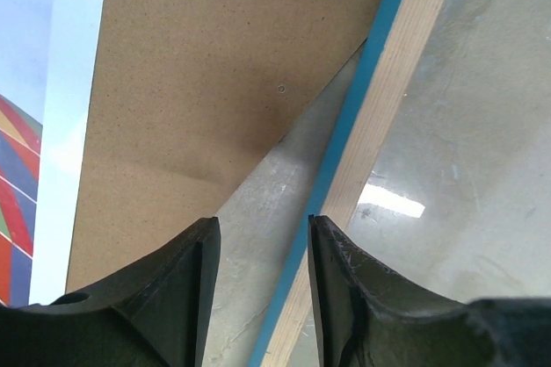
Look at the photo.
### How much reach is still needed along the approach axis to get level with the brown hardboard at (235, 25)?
5.4 cm

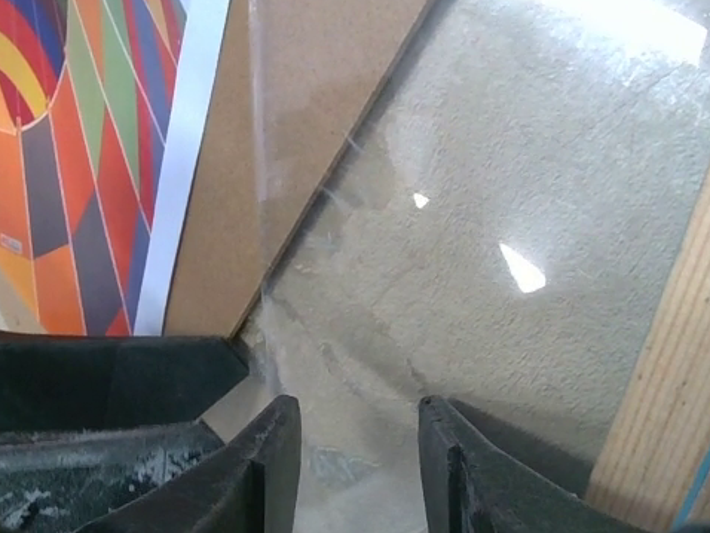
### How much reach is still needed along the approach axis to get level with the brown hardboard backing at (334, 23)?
6.0 cm

